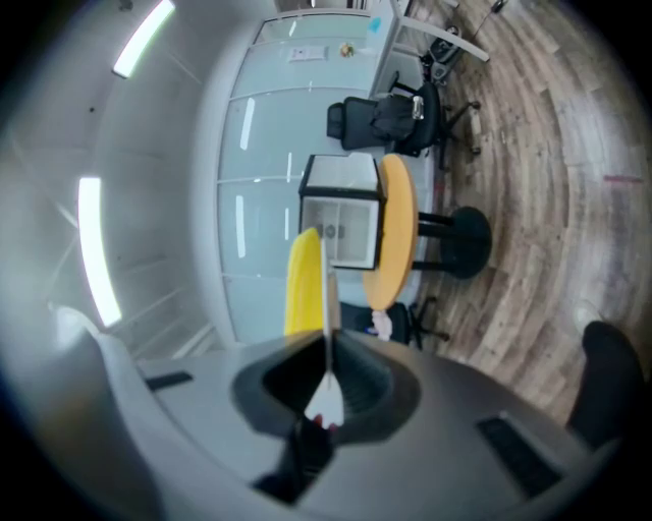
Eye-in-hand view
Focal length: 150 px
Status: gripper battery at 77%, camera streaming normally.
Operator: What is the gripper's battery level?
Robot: The gripper's battery level is 77%.
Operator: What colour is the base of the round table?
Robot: Black
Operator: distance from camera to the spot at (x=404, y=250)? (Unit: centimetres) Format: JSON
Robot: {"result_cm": 53.7}
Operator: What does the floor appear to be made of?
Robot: The floor appears to be made of wood or wood-look planks.
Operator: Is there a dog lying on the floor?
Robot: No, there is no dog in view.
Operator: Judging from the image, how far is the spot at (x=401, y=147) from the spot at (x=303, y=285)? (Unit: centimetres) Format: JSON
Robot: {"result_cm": 135.0}
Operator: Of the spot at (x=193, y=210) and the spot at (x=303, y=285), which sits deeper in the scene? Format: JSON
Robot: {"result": "spot at (x=193, y=210)"}
